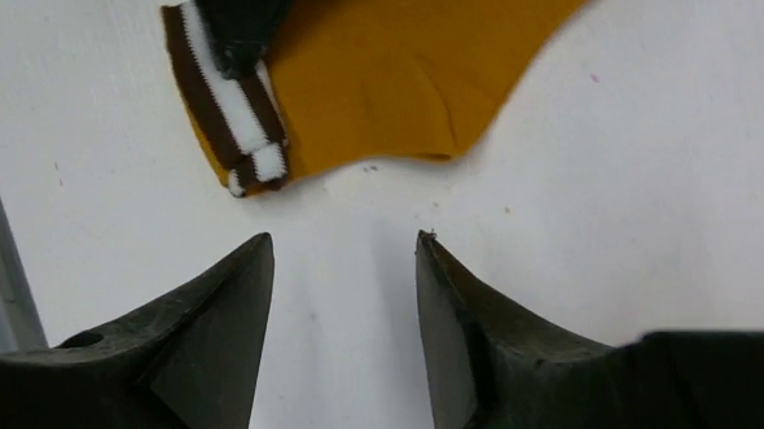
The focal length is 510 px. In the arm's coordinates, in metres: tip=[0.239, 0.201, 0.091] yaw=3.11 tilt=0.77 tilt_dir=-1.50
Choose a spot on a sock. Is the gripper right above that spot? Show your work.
Sock: pixel (405, 44)
Where the gripper would land: (369, 204)
Error right in the picture ≈ 0.016 m
Error up in the picture ≈ 0.071 m
Picture right, in the arm's axes = (cos(yaw), sin(yaw)) = (cos(3.11), sin(3.11)) = (-1.000, 0.032)
Picture up, in the arm's axes = (-sin(yaw), cos(yaw)) = (-0.032, -1.000)
Move = error right · picture right + error up · picture up = 0.016 · (-1.000, 0.032) + 0.071 · (-0.032, -1.000) = (-0.018, -0.070) m
Target = tip + move = (0.239, 0.201) + (-0.018, -0.070) = (0.221, 0.131) m
Distance to move = √((-0.018)² + (-0.070)²) = 0.072 m
Lined up (within 0.02 m)? 0.072 ≥ 0.02, so no
